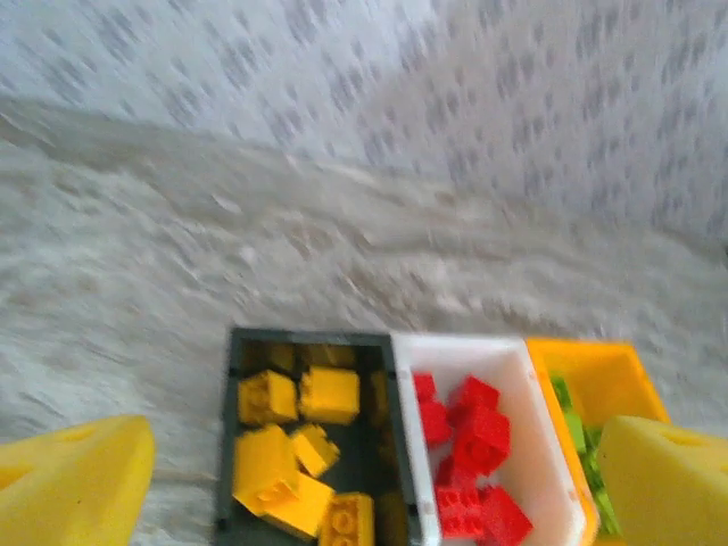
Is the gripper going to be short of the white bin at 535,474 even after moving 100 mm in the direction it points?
Yes
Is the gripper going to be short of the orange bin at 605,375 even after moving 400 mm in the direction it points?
No
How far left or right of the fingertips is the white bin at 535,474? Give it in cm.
Compared with the fingertips, the white bin at 535,474 sits off to the side by 12.3 cm right.
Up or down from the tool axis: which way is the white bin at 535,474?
For pointing at the white bin at 535,474, the required vertical shift in the gripper frame is down.
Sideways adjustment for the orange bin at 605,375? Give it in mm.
To line the gripper up with the orange bin at 605,375, it needs to move 224 mm right.
